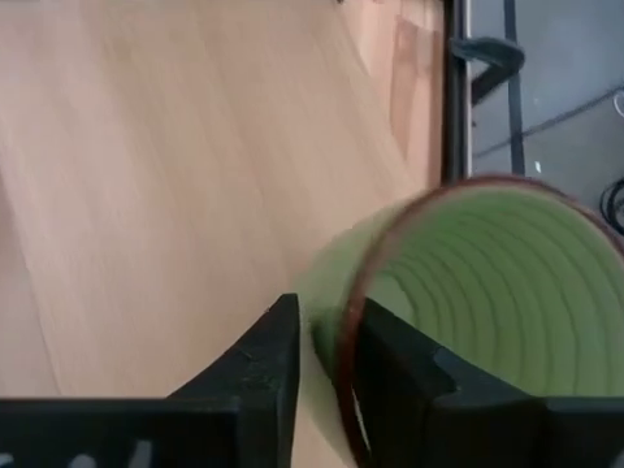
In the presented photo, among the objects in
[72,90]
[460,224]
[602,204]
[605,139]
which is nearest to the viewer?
[460,224]

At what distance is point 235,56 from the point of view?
0.736 feet

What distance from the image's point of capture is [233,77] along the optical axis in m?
0.22

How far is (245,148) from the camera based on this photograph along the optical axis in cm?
21.1

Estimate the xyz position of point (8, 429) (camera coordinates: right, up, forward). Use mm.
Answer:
(-25, -16, 33)

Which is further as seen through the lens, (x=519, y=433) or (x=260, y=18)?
(x=260, y=18)

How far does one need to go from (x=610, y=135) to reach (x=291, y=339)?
264.9cm

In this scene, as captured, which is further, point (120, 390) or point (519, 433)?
point (120, 390)

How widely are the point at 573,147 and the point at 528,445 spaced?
7.839 feet

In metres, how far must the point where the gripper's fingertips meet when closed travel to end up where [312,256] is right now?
0.10

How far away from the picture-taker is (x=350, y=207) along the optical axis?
0.741ft

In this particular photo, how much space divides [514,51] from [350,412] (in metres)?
0.53

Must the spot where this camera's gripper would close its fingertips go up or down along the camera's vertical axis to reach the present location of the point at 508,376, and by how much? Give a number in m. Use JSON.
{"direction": "down", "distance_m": 0.027}

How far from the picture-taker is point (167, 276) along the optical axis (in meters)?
0.18

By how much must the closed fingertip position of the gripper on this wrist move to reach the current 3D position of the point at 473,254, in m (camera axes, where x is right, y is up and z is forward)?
(0.049, 0.013, 0.031)

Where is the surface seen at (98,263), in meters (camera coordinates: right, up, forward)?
(-0.090, -0.012, 0.171)

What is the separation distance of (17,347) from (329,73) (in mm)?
269

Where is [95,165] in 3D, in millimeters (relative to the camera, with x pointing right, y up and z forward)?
(-96, 30, 180)

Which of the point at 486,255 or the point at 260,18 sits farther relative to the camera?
the point at 260,18

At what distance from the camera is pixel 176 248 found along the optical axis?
0.18 metres

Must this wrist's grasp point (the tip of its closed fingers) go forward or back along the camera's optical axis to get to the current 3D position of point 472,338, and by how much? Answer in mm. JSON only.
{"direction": "forward", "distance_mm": 40}

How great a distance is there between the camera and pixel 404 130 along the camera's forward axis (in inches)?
18.21

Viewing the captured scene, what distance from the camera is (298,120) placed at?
0.751ft

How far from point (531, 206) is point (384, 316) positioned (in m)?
0.06

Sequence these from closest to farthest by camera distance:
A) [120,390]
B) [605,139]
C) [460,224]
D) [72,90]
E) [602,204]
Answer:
[460,224]
[120,390]
[72,90]
[602,204]
[605,139]

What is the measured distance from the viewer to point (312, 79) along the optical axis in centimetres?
24.0

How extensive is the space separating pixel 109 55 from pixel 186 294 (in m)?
0.12
